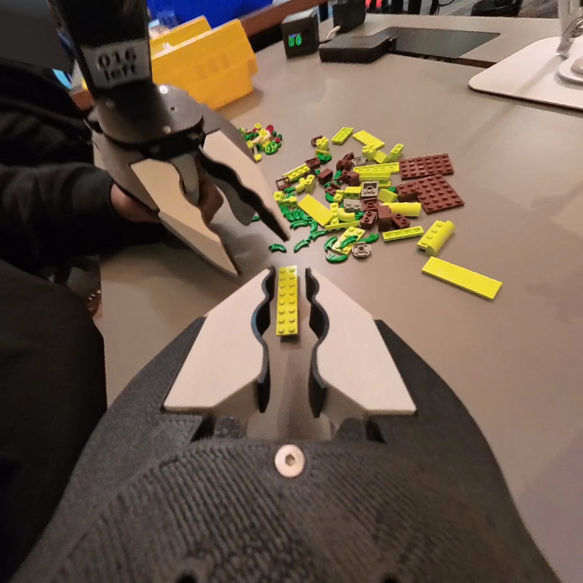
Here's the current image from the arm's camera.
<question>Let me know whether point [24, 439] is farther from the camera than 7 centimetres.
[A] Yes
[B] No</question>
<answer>[A]</answer>
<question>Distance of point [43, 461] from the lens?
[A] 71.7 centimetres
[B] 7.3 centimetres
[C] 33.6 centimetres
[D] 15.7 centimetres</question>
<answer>[D]</answer>
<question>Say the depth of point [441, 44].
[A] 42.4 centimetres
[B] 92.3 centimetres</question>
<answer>[A]</answer>
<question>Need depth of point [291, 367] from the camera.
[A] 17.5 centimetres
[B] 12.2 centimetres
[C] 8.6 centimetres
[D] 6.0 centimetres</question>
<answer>[A]</answer>
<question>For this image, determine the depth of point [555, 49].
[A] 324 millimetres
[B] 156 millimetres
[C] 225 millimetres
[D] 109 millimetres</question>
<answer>[A]</answer>
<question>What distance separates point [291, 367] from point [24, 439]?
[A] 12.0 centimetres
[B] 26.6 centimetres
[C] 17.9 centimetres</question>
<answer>[C]</answer>
